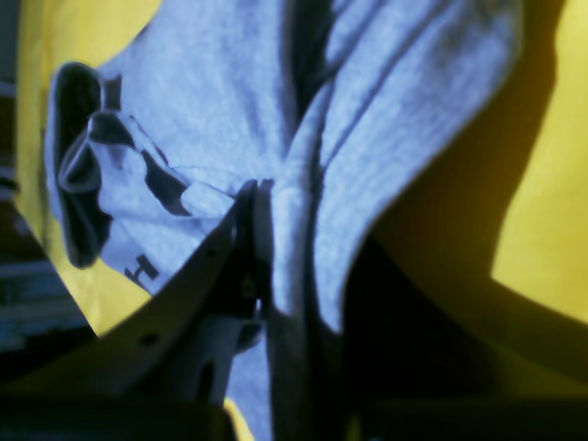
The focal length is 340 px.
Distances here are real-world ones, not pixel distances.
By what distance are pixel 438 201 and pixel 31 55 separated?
0.81 meters

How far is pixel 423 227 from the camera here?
0.10 metres

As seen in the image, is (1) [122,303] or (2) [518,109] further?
(1) [122,303]

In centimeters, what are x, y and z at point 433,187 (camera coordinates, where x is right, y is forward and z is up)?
(4.0, 9.8, 0.9)

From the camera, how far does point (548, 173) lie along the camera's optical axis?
0.08 m

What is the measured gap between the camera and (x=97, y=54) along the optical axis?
0.33 m

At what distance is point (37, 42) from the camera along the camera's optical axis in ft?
1.88

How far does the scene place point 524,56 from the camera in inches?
3.11

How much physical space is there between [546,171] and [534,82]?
21 mm

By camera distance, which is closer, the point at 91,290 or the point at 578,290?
the point at 578,290

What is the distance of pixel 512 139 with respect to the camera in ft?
0.28

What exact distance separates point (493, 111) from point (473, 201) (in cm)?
2.3

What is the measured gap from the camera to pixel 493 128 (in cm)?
8.4

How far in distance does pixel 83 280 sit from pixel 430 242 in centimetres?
39.7

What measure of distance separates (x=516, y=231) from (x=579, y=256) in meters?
0.01

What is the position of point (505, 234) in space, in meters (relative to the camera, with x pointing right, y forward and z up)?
(0.053, 0.086, -0.003)

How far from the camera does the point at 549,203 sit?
79 millimetres

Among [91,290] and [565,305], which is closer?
[565,305]

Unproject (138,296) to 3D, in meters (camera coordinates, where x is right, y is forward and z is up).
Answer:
(-0.115, 0.245, -0.056)

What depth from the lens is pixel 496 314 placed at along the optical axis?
8.7cm

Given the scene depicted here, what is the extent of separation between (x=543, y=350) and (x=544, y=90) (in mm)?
61
